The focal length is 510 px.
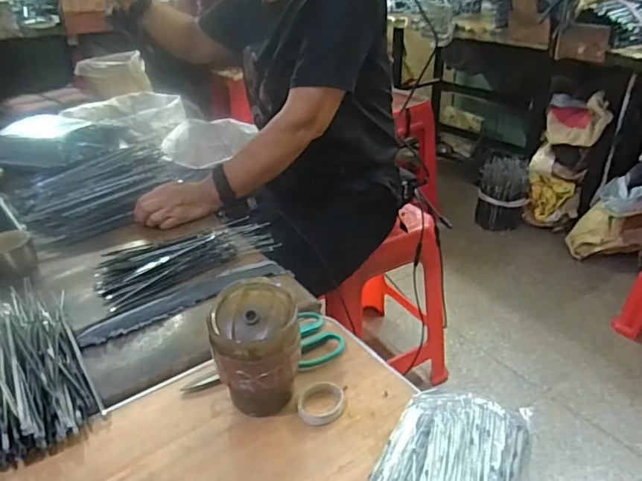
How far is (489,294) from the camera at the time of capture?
174.1cm

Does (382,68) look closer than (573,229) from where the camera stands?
Yes

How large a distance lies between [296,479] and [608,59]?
1.65 meters

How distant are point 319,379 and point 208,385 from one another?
0.390 ft

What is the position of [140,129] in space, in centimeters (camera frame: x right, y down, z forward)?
(-54.3, -33.5, 153.5)

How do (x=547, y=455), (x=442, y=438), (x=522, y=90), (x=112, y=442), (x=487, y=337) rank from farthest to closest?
(x=522, y=90) → (x=487, y=337) → (x=547, y=455) → (x=112, y=442) → (x=442, y=438)

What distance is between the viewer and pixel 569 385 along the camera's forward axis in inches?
53.07

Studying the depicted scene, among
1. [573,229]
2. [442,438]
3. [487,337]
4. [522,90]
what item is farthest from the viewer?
[522,90]

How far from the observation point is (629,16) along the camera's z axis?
5.174ft

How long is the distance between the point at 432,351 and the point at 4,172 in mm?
1067

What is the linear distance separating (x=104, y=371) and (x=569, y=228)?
1.91 m

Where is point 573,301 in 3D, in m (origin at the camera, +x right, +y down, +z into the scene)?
(0.833, 0.200, 1.682)

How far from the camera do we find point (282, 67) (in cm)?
89.0

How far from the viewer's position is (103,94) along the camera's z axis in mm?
2338

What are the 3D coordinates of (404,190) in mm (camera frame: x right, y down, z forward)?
(184, -110, 1121)

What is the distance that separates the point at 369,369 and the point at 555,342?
113.9cm

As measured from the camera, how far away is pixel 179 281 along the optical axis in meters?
0.69

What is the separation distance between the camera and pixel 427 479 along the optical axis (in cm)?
40.4

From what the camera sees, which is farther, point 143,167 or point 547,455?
point 547,455

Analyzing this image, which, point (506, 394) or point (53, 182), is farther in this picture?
point (506, 394)

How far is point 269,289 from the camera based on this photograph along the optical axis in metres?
0.51

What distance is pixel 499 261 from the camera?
1.93 meters

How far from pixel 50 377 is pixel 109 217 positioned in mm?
380
